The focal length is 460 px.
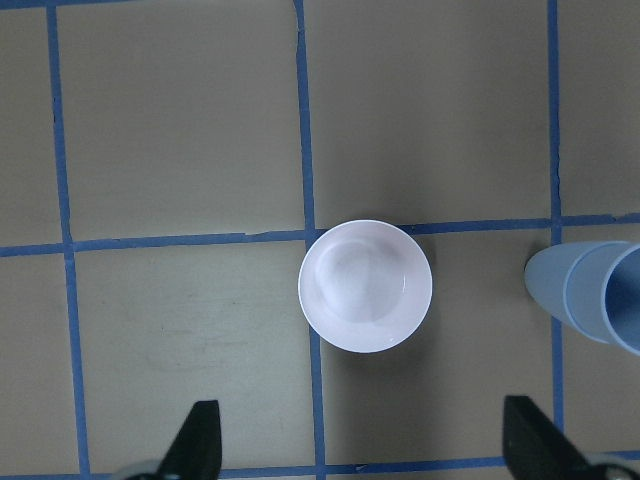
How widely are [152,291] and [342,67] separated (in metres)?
0.287

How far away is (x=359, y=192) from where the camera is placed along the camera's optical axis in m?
0.450

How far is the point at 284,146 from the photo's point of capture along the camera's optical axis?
0.449 metres

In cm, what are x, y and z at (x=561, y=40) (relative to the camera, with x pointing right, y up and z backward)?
(22.6, 19.0, -44.0)

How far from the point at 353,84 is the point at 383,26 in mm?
62

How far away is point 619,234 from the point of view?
449 millimetres

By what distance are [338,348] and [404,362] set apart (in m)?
0.067

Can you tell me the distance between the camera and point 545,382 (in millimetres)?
457

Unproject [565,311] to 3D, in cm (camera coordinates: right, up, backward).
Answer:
(19.0, -5.7, -36.3)

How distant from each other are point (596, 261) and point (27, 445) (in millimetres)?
553

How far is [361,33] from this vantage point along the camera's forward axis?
1.451ft

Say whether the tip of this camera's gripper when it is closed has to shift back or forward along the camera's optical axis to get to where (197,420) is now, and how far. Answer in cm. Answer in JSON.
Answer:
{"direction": "back", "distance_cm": 3.0}

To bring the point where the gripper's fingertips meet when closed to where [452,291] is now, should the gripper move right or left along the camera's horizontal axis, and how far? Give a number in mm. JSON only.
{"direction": "right", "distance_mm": 114}

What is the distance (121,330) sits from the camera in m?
0.460

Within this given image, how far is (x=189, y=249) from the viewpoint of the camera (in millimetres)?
455

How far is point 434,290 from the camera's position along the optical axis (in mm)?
454

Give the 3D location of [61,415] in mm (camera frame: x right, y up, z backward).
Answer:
(-265, -178, -465)

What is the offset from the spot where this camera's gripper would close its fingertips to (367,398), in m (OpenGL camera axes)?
(0.031, -0.100, -0.300)

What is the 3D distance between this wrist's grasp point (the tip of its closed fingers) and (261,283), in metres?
0.305

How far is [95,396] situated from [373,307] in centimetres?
29.3

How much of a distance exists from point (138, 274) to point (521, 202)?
38.1 cm

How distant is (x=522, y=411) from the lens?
13.4cm
